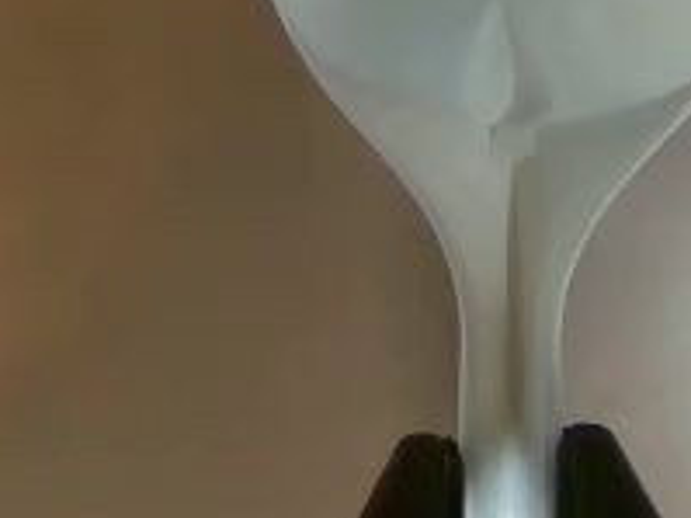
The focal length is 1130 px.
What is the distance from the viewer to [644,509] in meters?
0.079

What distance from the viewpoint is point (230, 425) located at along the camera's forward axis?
0.595 ft

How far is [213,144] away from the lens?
15.9 cm

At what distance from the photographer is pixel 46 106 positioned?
16.5cm

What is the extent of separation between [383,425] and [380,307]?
20 millimetres

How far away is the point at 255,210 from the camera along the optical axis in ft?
0.532

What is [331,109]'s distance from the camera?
0.151 metres

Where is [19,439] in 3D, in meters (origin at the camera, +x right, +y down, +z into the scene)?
(-0.052, 0.028, 0.196)

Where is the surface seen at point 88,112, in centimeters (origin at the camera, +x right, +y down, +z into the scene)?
(-3.6, -2.1, 16.3)

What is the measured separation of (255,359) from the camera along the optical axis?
174mm

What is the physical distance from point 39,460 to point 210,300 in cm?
4.7

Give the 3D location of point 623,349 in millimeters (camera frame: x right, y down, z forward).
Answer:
(38, 12, 155)

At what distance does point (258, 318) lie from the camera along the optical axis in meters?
0.171

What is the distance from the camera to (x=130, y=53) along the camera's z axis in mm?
157

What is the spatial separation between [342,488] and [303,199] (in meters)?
0.048
